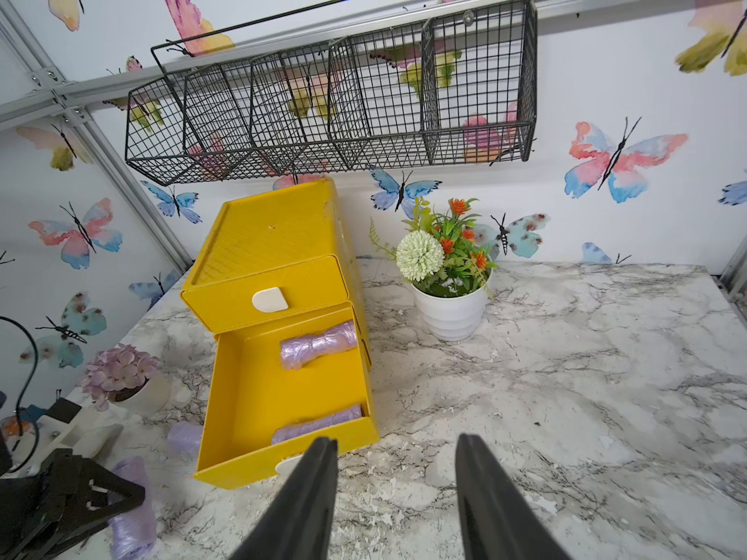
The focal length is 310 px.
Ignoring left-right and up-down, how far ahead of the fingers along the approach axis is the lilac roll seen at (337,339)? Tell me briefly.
Something like 27.8 cm.
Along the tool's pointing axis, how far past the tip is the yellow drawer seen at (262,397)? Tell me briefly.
That'd be 24.1 cm.
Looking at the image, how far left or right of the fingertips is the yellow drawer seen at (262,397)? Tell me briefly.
16.8 cm to the left or so.
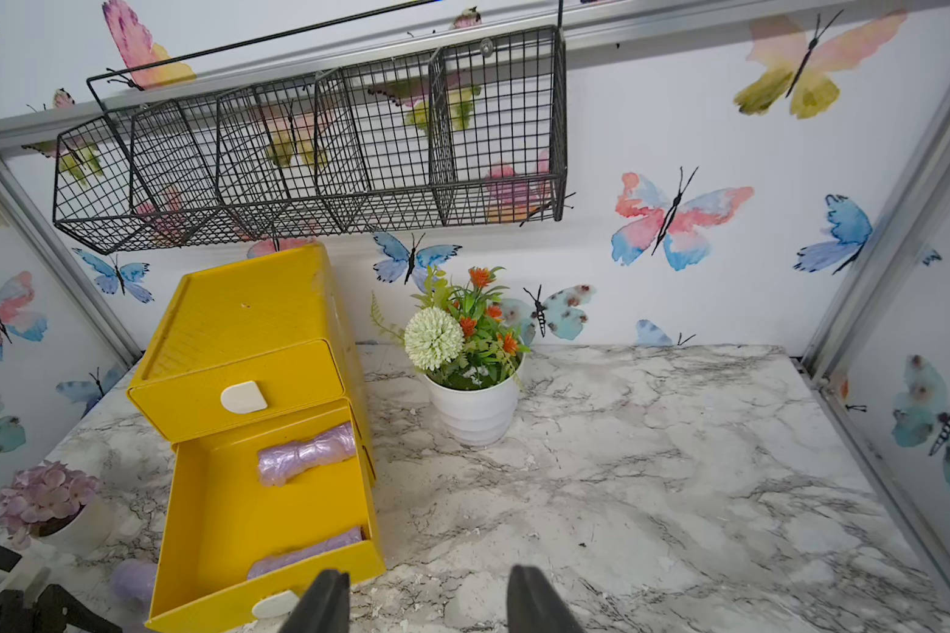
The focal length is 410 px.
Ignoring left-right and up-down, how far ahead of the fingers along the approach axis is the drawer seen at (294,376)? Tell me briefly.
Something like 28.3 cm.
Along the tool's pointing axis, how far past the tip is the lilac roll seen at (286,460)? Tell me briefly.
That'd be 27.5 cm.
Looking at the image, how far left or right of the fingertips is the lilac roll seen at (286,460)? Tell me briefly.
13.9 cm to the left or so.
